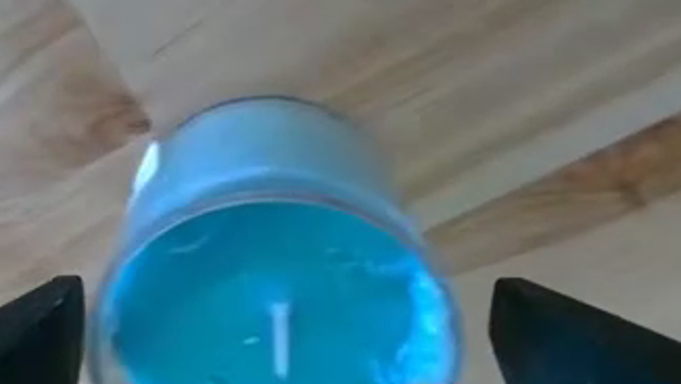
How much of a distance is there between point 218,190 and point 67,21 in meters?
0.046

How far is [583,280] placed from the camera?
145 millimetres

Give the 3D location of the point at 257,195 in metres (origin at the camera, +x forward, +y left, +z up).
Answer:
(0.087, 0.011, 0.000)

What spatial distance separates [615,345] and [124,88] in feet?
0.276

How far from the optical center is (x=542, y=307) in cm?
9.5

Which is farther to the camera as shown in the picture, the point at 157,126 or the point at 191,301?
the point at 157,126

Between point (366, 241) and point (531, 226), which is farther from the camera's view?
point (531, 226)

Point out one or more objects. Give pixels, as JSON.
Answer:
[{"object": "glass candle jar", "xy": [272, 326]}]

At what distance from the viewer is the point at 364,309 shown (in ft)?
0.319

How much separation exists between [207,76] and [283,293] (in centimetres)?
4.3

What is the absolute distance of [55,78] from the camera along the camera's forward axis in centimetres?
11.3

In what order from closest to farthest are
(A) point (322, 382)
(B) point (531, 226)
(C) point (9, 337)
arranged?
(C) point (9, 337)
(A) point (322, 382)
(B) point (531, 226)

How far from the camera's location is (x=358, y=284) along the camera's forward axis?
9.6 centimetres

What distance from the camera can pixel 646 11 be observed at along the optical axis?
12.2 centimetres

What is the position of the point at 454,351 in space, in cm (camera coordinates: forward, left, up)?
(9.8, -1.5, -2.2)

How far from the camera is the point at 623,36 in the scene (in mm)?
124

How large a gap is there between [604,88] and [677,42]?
1.3 centimetres

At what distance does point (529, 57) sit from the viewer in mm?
123
